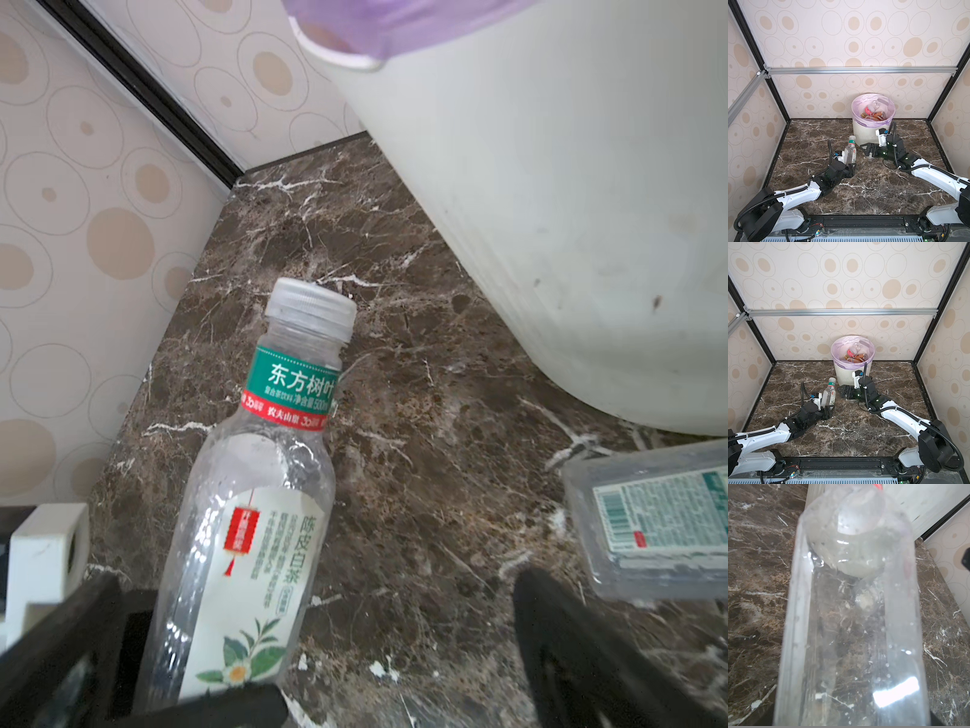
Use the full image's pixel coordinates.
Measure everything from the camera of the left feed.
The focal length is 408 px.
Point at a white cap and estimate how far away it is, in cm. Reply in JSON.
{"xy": [311, 305], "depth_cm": 17.3}
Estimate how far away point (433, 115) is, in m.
0.094
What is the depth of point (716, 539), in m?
0.158
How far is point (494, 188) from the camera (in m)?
0.107
